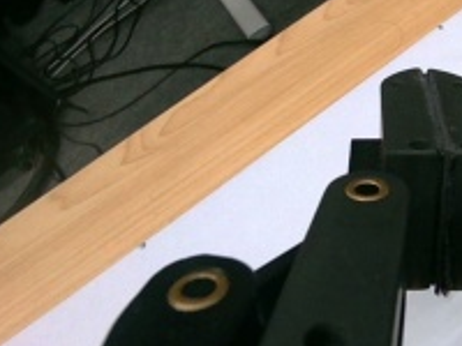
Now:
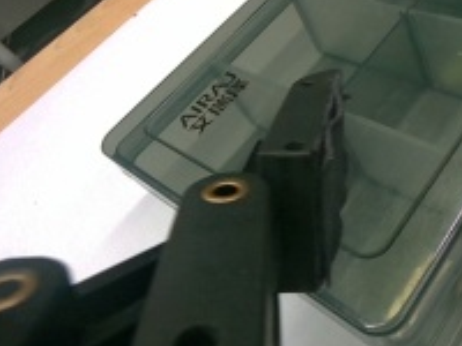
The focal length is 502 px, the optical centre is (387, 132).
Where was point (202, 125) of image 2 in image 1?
out of view
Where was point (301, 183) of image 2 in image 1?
on the gripper
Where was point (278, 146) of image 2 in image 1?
on the gripper
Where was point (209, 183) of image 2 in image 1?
on the gripper
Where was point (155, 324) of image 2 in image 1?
on the gripper
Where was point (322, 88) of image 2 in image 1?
on the gripper
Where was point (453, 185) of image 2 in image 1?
out of view
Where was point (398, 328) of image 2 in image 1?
out of view
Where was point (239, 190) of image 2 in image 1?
on the gripper
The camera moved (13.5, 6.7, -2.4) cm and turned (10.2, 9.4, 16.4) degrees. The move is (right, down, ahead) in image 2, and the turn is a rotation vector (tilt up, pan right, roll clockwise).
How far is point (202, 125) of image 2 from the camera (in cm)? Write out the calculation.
Match in image 1: out of view, so can't triangulate
Depth by eye ≈ 17.3 cm
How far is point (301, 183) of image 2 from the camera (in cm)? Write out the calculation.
Match in image 1: it moves with the camera, so can't triangulate
Depth by eye ≈ 7.9 cm
